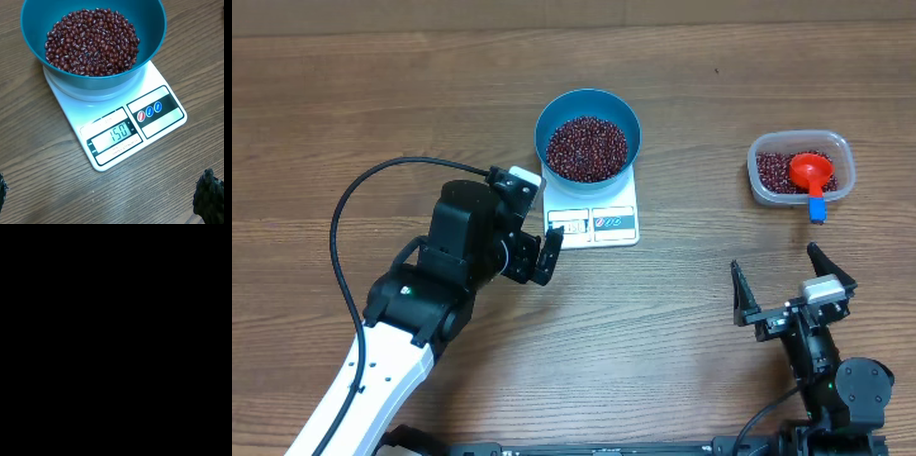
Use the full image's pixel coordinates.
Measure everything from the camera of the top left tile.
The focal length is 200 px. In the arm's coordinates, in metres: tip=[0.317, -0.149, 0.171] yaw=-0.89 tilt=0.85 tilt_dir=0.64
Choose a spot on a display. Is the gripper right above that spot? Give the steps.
Display: at (117, 133)
Going straight down, the gripper lands at: (95, 191)
Offset right in the image ≈ 0.027 m
Offset up in the image ≈ 0.072 m
Image right, in the arm's axes = (cos(yaw), sin(yaw)) = (cos(-0.89), sin(-0.89)) = (0.629, -0.777)
Image up, in the arm's axes = (-sin(yaw), cos(yaw)) = (0.777, 0.629)
Move = offset right × image right + offset up × image up = 0.027 × (0.629, -0.777) + 0.072 × (0.777, 0.629) = (0.073, 0.024) m
Target = tip + move = (0.317, -0.149) + (0.073, 0.024) = (0.390, -0.125) m
Length of the move = √(0.073² + 0.024²) = 0.077 m
Lined up (within 0.02 m)? 0.077 ≥ 0.02, so no
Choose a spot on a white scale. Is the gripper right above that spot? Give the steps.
White scale: at (71, 107)
Going straight down, the gripper lands at: (95, 191)
Offset right in the image ≈ -0.035 m
Offset up in the image ≈ 0.104 m
Image right, in the arm's axes = (cos(yaw), sin(yaw)) = (cos(-0.89), sin(-0.89)) = (0.629, -0.777)
Image up, in the arm's axes = (-sin(yaw), cos(yaw)) = (0.777, 0.629)
Move = offset right × image right + offset up × image up = -0.035 × (0.629, -0.777) + 0.104 × (0.777, 0.629) = (0.059, 0.093) m
Target = tip + move = (0.317, -0.149) + (0.059, 0.093) = (0.376, -0.056) m
Length of the move = √(0.059² + 0.093²) = 0.110 m
Lined up (within 0.02 m)? 0.110 ≥ 0.02, so no
